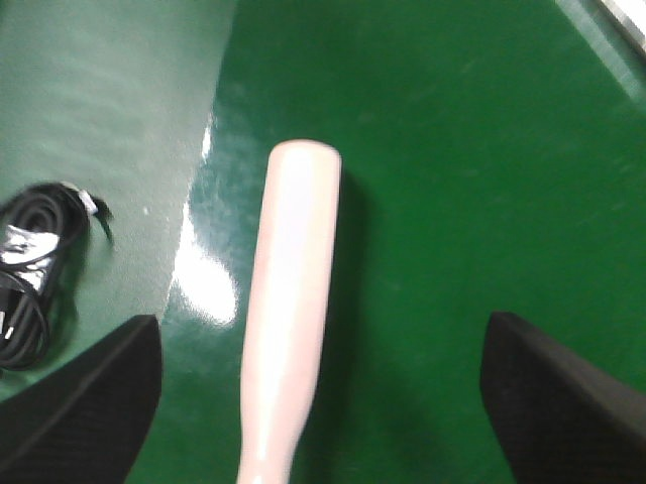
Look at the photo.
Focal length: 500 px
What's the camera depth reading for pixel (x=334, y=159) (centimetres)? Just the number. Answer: 26
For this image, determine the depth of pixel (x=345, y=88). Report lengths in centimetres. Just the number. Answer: 33
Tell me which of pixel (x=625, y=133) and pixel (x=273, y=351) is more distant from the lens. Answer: pixel (x=625, y=133)
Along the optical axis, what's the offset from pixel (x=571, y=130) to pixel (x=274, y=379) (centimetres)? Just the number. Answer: -8
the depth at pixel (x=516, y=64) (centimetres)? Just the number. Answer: 32
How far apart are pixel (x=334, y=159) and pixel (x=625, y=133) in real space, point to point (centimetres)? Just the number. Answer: 19
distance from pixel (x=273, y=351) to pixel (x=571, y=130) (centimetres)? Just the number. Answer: 23
